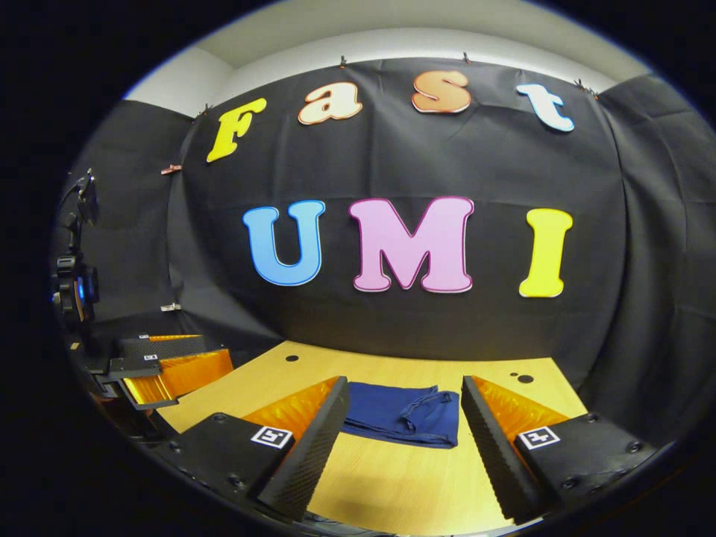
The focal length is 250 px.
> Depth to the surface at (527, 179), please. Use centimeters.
The depth of the surface at (527, 179) is 53.7 cm.
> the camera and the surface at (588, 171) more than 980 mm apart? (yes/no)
no
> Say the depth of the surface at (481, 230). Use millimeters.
From where the picture was taken, the surface at (481, 230) is about 609 mm away.
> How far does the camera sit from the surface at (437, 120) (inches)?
The surface at (437, 120) lies at roughly 23.7 in from the camera.
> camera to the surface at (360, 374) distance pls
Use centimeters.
In this image, the depth of the surface at (360, 374) is roughly 72.0 cm.
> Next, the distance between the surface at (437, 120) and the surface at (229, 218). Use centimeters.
The distance of the surface at (437, 120) from the surface at (229, 218) is about 84.2 cm.
